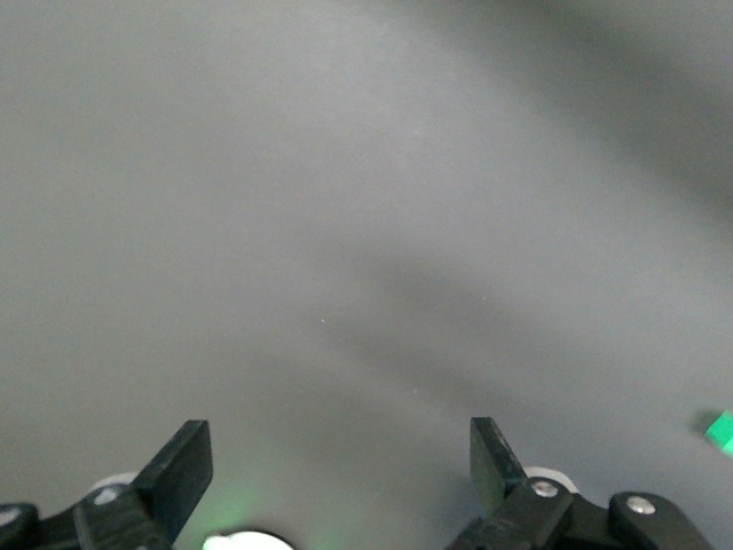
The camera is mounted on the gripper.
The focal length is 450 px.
Who's closer to the camera, pixel [234, 516] or pixel [711, 30]?
pixel [711, 30]
How far from pixel [447, 372] is pixel [711, 30], in mm?
476 millimetres
Give me the direct distance from pixel [104, 256] to pixel [234, 516]. Give it in mm.
443 millimetres
Need depth of pixel [447, 372] from the camera. Give it in mm.
592 millimetres
what is distance of pixel [585, 389] to the camera
Give it in mm.
578 millimetres
How much distance lies between pixel [662, 397] and pixel [585, 389], point to point, in mm?
97 millimetres
Estimate the camera's range to pixel [104, 256]. Give it in mm.
600 millimetres
